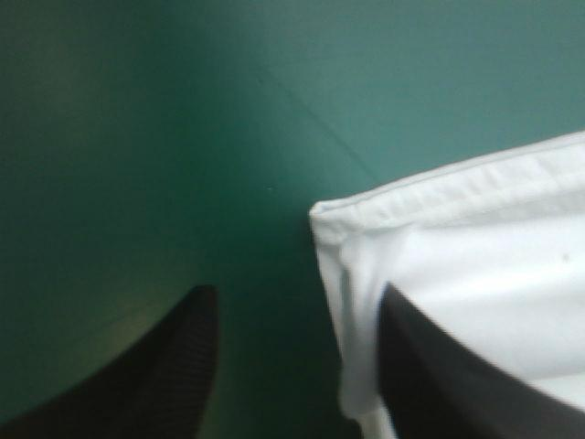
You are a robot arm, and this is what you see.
Input: What is the depth value of the spot at pixel (259,421)?
A: 4.9 inches B: 7.4 inches C: 3.3 inches
Output: B: 7.4 inches
Input: What is the depth value of the spot at pixel (437,67)?
A: 22.1 inches B: 13.0 inches C: 7.7 inches
Output: C: 7.7 inches
Input: What is the depth value of the spot at pixel (397,337)?
A: 10.5 inches B: 6.2 inches C: 17.6 inches D: 3.7 inches
Output: D: 3.7 inches
Input: What is the depth value of the spot at pixel (303,152)?
A: 5.0 inches B: 18.3 inches C: 11.9 inches D: 7.7 inches
Output: D: 7.7 inches
Input: What is the depth value of the spot at pixel (53,312)?
A: 4.8 inches B: 7.7 inches C: 2.9 inches
Output: B: 7.7 inches
Input: What is the depth value of the spot at pixel (397,364)?
A: 5.6 inches B: 3.8 inches C: 12.2 inches D: 8.3 inches
Output: B: 3.8 inches
Input: How far from the spot at pixel (437,67) is the spot at pixel (397,337)?
A: 8.6 inches B: 5.4 inches C: 3.4 inches
Output: B: 5.4 inches
Input: What's the camera depth reading for the spot at pixel (132,282)?
A: 4.9 inches B: 7.7 inches
Output: B: 7.7 inches
